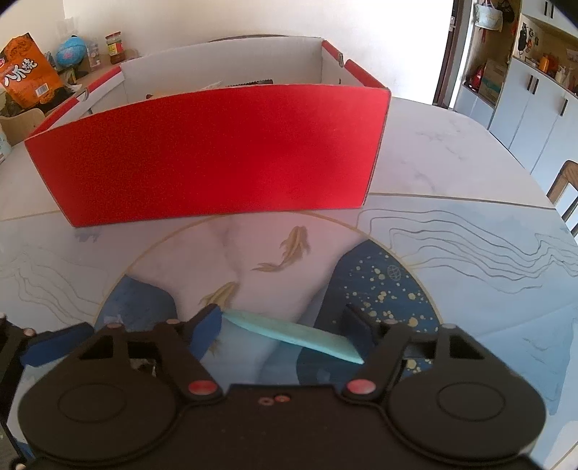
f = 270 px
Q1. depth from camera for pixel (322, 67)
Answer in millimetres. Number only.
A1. 283

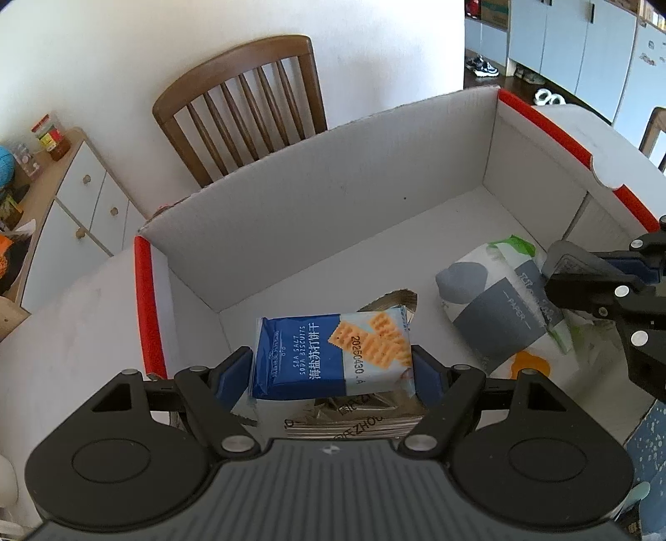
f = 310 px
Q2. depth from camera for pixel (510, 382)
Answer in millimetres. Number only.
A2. 84

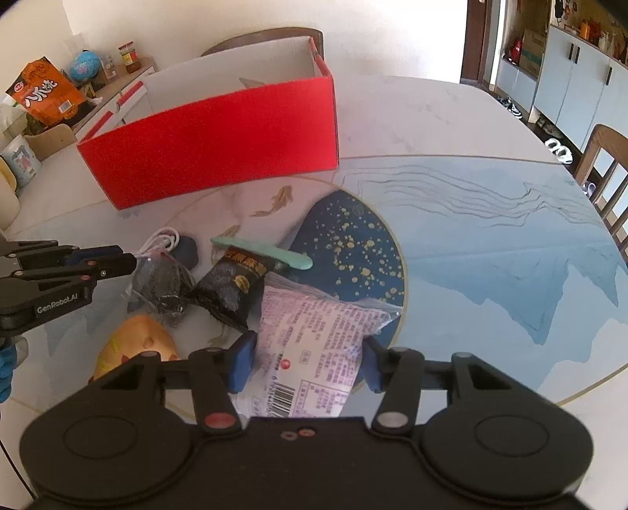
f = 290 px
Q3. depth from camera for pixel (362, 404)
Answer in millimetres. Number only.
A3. 167

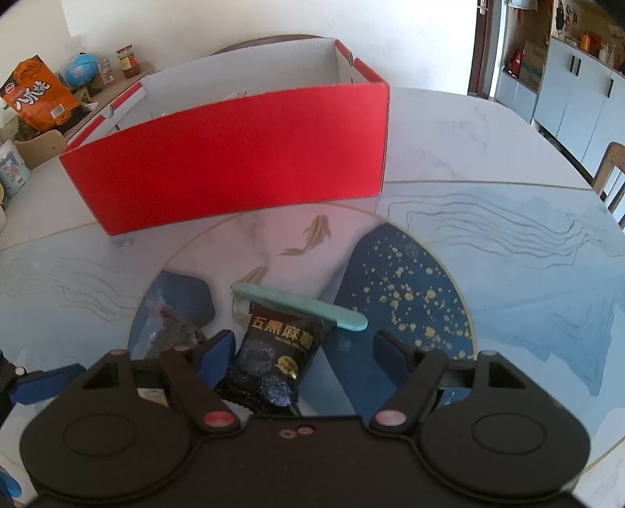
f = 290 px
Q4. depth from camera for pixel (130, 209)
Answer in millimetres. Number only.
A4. 231

